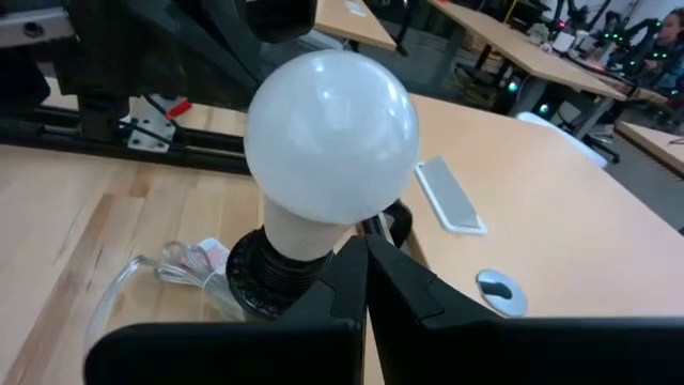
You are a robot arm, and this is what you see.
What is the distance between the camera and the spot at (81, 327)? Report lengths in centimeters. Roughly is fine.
around 30 centimeters
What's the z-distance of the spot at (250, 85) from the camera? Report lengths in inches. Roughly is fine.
around 6 inches
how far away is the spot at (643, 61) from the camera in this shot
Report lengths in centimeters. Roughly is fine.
around 282 centimeters
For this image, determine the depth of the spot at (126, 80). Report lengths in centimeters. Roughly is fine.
around 16 centimeters
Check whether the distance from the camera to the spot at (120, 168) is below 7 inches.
nope
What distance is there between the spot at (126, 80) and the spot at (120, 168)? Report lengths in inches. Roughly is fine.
around 14 inches
